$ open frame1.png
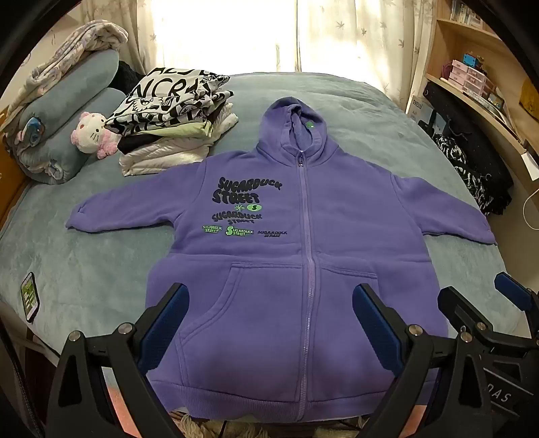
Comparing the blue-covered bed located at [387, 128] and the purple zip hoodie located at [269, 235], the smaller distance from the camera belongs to the purple zip hoodie.
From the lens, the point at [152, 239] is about 35.7 centimeters away.
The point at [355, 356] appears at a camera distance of 21.6 centimeters.
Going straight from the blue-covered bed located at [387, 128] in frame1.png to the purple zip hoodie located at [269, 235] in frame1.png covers 66.5 centimeters.
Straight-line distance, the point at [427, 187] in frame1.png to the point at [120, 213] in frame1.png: 78.6 centimeters.
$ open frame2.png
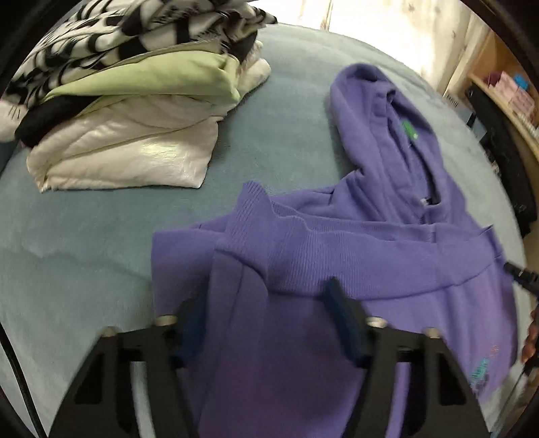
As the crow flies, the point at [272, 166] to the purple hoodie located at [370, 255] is 11.4 centimeters.
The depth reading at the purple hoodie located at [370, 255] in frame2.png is 12.7 centimeters.
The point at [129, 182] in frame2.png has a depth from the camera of 13.4 centimeters.
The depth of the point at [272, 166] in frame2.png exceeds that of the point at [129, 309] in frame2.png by 7.0 centimeters.
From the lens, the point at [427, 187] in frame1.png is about 43.8 centimeters away.
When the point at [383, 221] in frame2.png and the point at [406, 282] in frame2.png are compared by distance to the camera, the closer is the point at [406, 282] in frame2.png.
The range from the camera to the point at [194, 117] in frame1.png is 41.7 centimeters.
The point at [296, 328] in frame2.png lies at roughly 10.7 centimeters from the camera.
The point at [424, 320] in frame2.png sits 11.8 centimeters from the camera.
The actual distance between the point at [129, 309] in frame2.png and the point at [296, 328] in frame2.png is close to 11.2 centimeters.
